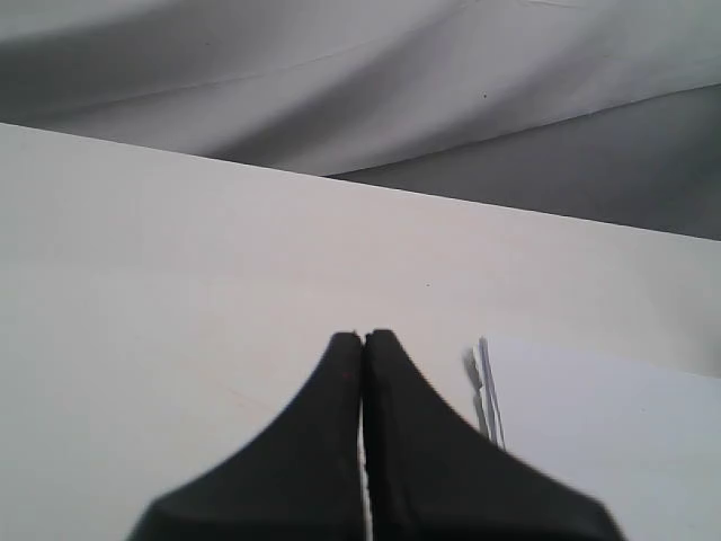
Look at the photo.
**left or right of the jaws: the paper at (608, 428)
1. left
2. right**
2.

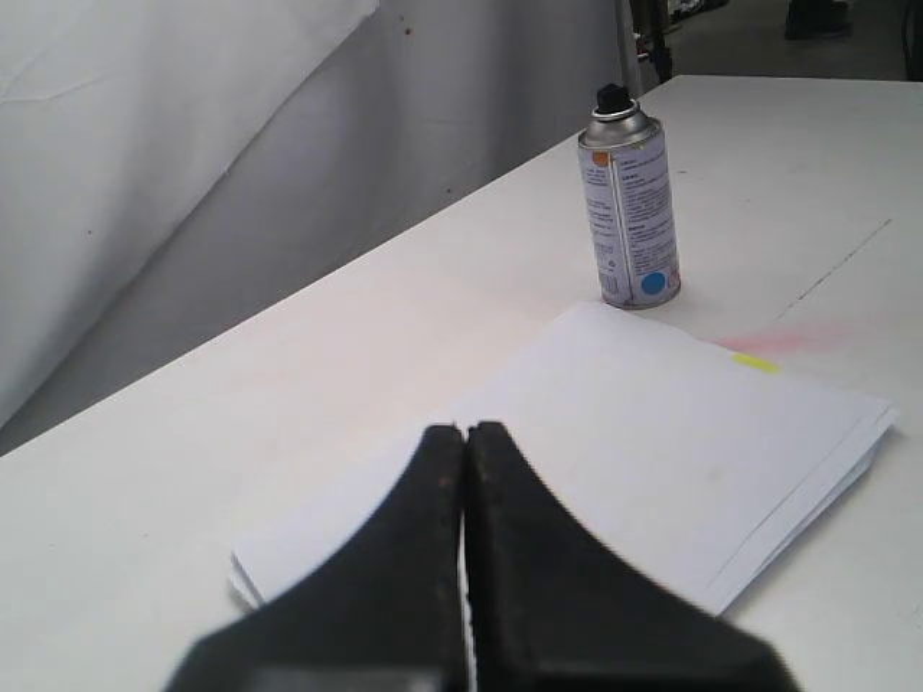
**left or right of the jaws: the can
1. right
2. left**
1.

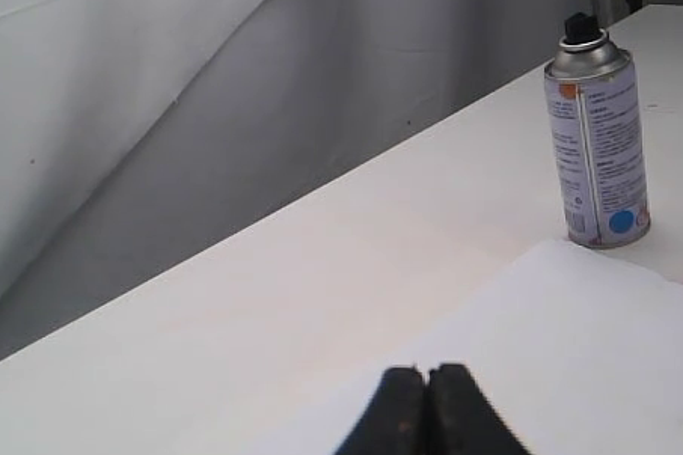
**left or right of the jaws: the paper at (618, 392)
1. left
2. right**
2.

